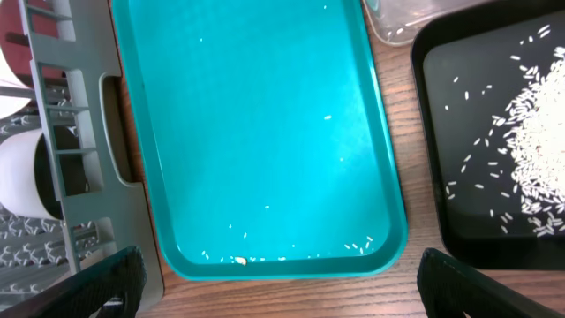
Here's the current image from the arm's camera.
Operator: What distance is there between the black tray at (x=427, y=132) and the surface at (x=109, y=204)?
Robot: 366 mm
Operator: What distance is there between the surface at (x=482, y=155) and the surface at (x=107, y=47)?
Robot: 458 mm
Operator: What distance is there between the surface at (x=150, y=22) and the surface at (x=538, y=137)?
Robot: 426 mm
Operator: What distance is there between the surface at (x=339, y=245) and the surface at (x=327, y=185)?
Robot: 62 mm
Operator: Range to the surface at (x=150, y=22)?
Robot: 369 mm
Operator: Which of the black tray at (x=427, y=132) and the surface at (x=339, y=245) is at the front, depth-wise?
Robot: the black tray at (x=427, y=132)
